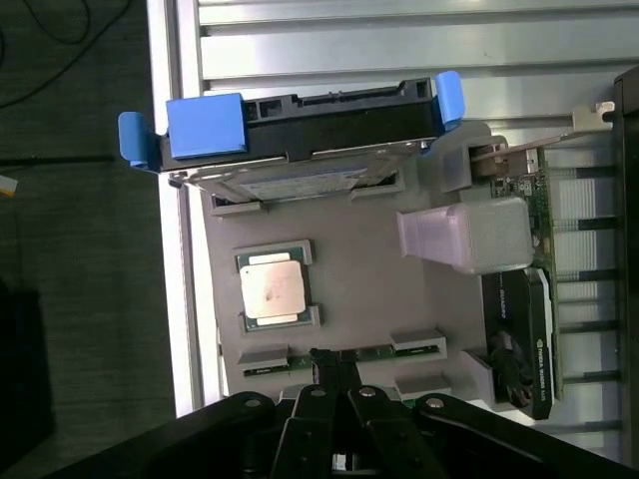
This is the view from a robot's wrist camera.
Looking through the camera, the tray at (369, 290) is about 29.0 cm away.
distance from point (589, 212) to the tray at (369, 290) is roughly 18.1 cm
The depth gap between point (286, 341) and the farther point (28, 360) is 85.3 cm.
